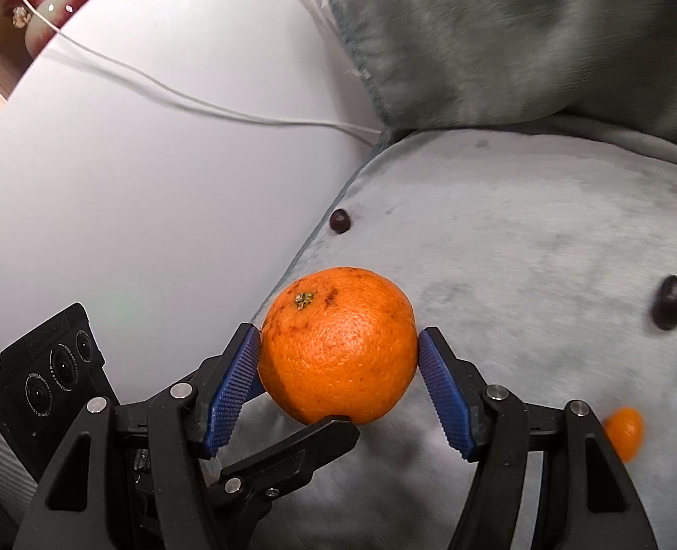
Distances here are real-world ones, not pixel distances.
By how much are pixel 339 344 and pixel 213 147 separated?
25.6 centimetres

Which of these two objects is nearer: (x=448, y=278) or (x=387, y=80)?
(x=448, y=278)

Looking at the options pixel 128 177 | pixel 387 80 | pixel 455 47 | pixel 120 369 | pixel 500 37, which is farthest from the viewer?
pixel 120 369

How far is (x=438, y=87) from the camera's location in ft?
0.81

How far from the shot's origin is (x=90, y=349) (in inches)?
4.96

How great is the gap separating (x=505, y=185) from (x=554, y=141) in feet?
0.21

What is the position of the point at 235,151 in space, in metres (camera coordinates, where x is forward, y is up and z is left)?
(0.281, 0.125, 0.106)

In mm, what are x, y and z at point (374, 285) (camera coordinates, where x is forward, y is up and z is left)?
(122, -4, -15)

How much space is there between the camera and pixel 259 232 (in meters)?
0.33

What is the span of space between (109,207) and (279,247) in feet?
0.64

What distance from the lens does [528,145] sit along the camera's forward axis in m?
0.21

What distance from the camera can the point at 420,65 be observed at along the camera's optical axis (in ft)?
0.76

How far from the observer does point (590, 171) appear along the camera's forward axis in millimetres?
158

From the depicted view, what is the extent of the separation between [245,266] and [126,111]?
21.3 centimetres

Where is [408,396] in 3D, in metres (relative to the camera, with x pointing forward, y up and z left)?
(0.180, -0.078, -0.044)

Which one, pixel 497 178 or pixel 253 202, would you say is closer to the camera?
pixel 497 178

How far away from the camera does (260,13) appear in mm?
230

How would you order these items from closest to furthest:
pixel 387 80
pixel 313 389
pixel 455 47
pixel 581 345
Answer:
1. pixel 313 389
2. pixel 581 345
3. pixel 455 47
4. pixel 387 80

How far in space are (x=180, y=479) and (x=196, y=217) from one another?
0.28 metres

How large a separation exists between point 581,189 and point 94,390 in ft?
1.08

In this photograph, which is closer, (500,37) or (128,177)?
(500,37)

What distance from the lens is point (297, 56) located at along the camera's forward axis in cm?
27.4

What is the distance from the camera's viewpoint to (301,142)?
1.039ft
